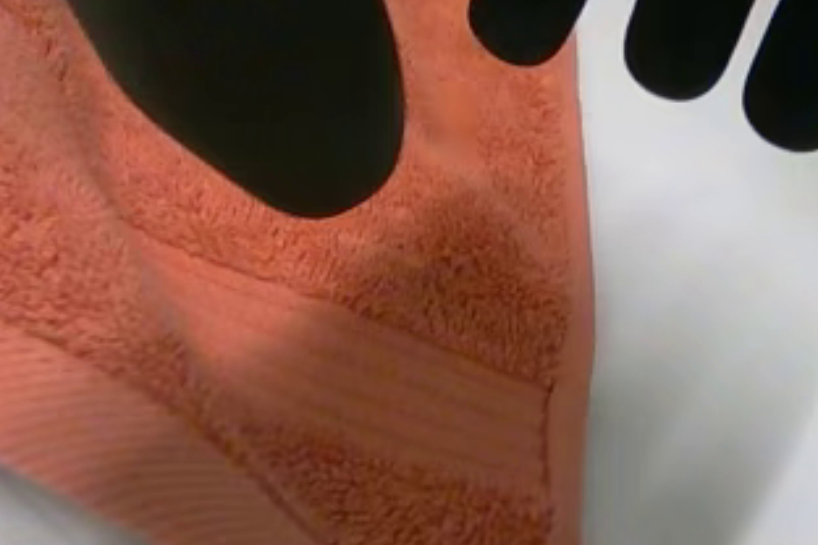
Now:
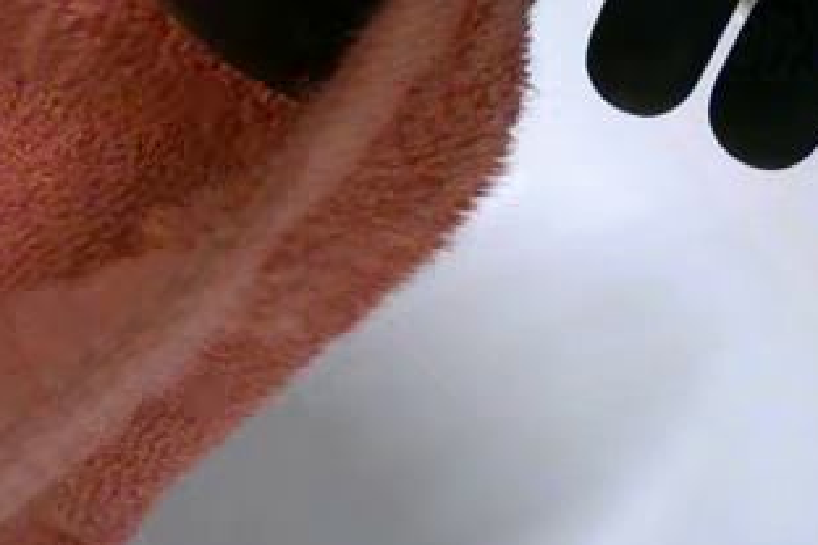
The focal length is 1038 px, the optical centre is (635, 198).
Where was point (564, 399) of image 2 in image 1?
[811, 302]
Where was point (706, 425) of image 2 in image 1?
out of view
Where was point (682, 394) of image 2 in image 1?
out of view
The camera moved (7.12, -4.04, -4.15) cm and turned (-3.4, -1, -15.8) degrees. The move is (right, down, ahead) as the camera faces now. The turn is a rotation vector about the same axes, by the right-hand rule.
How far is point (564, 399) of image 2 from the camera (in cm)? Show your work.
Match in image 1: (811, 302)
Lens distortion: small
Corrected for the turn = (811, 302) rotated by (3.4, 1, 15.8) degrees = (802, 287)
Disparity in x = 802 - 564 = 238 px
Pixels from centre = 802 - 635 = 167 px
Depth = (focal length · move right - pixels from centre · move ahead) / disparity = (1038 · 7.12 - 167 · (-4.15)) / 238 = (7390.56 - (-693.05)) / 238 = 8083.61 / 238 = 34.0 cm
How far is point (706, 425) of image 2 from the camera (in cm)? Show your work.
Match in image 1: out of view, so can't triangulate
Depth ≈ 38.2 cm
